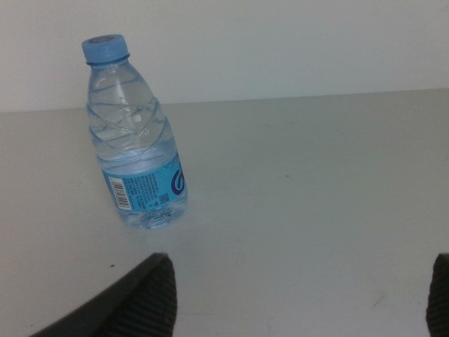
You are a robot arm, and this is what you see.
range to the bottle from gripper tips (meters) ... 0.259
